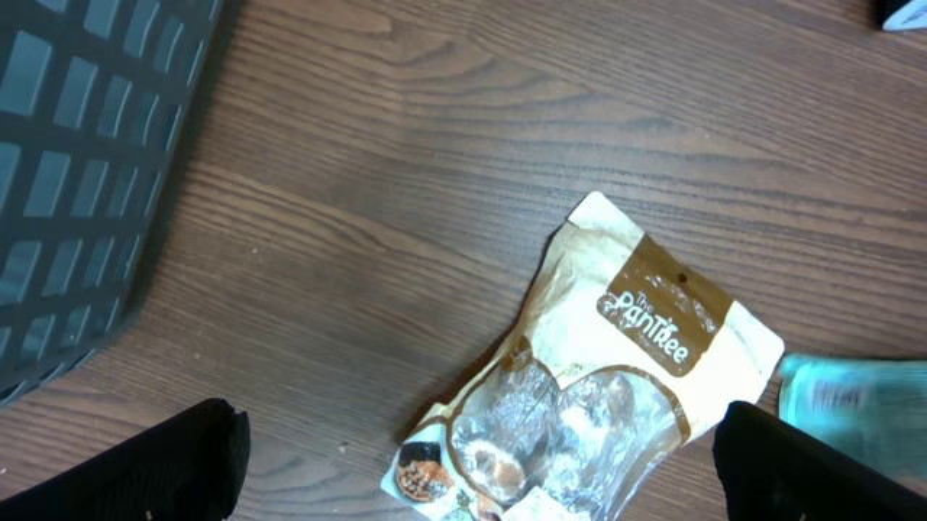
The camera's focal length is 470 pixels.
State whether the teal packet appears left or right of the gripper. right
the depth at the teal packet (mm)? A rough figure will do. 301
